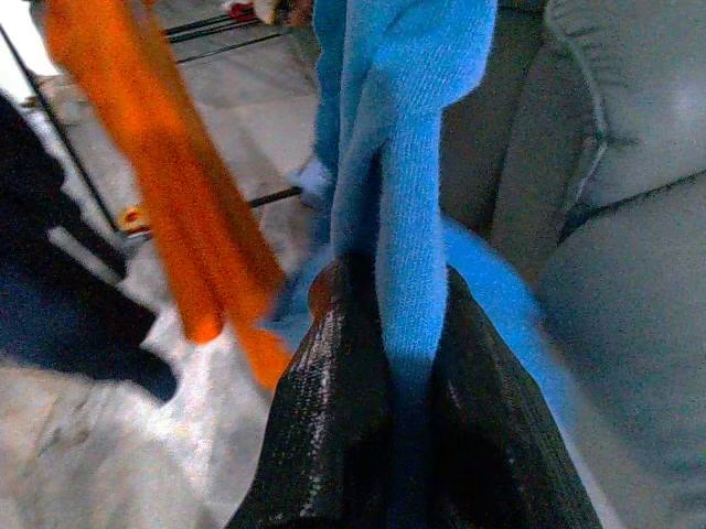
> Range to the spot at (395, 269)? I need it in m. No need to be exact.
0.06 m
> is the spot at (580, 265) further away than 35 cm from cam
Yes
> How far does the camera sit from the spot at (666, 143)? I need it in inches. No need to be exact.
15 in
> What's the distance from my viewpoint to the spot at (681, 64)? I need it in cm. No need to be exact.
38 cm
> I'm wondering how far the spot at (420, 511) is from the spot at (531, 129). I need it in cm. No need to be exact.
56 cm
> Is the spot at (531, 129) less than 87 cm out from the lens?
Yes
